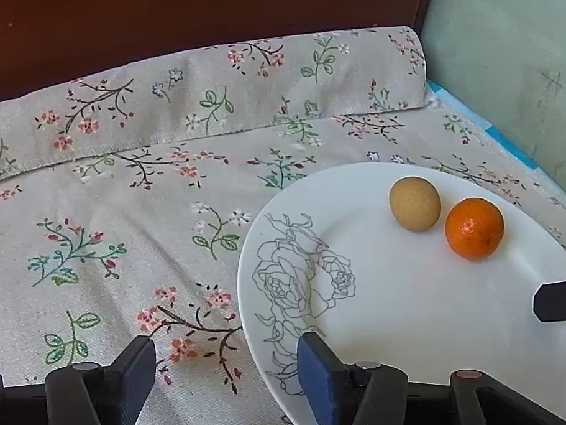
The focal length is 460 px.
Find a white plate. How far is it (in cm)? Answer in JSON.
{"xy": [387, 294], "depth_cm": 20.6}
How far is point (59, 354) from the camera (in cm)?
17.7
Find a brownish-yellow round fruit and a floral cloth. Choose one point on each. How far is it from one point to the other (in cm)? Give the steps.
Brownish-yellow round fruit: at (415, 204), depth ≈ 22.8 cm
Floral cloth: at (18, 238), depth ≈ 21.8 cm
Offset in the image plane ≈ 20.4 cm
Depth offset = 22.8 − 21.8 = 1.0 cm
Distance = √(offset in the image plane² + depth offset²) = √(20.4² + 1.0²) = 20.4 cm
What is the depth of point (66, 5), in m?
0.24
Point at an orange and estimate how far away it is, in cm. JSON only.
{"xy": [474, 223], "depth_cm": 21.0}
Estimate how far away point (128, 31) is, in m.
0.27
